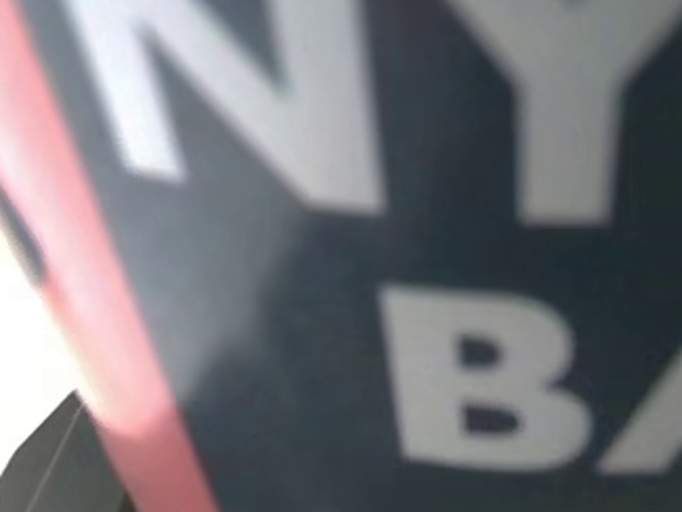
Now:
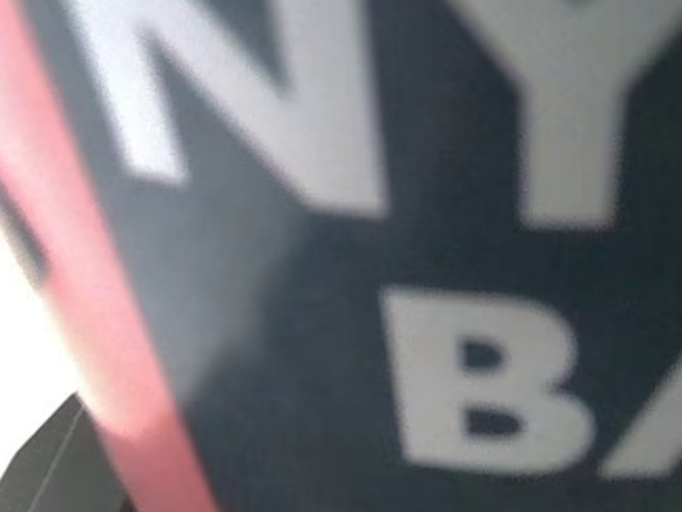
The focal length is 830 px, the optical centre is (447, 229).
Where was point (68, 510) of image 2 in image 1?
on the gripper
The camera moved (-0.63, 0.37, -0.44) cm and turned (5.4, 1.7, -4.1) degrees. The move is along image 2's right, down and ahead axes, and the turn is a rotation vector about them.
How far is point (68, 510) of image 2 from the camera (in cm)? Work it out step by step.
Same point in image 1: it moves with the camera, so can't triangulate
Estimated depth ≈ 6.2 cm
